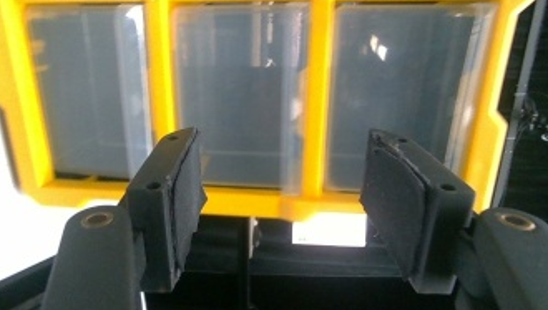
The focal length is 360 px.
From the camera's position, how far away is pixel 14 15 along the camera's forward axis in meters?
0.205

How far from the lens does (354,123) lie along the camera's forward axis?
0.725 ft

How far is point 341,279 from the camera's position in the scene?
1275 millimetres

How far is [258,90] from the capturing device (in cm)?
21.9

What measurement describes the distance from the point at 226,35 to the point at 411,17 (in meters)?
0.103

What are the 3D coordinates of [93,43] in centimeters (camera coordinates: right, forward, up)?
(-11.1, 21.3, 6.8)

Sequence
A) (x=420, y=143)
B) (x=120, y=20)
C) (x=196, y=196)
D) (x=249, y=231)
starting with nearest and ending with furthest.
(x=196, y=196) < (x=120, y=20) < (x=420, y=143) < (x=249, y=231)

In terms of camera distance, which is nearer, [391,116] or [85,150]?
[391,116]

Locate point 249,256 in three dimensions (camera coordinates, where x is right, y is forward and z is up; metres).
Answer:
(-0.083, 1.228, -0.344)

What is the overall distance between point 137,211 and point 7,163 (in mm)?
223

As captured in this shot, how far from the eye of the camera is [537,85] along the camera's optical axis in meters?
1.856

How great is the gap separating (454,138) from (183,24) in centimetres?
17.3

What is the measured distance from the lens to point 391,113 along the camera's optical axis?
217 mm

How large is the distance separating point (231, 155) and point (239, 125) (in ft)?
0.069

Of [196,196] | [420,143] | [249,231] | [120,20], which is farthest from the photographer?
[249,231]

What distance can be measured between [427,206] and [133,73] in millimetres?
183

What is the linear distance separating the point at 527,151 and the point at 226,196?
2.167 m

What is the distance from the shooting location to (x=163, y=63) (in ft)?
0.693

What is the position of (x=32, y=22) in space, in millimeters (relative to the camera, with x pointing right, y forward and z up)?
(-149, 211, 82)

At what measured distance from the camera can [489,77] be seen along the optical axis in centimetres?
20.2

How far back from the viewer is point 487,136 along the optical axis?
21.0cm

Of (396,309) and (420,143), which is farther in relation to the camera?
(396,309)

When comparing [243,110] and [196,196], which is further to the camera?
[243,110]
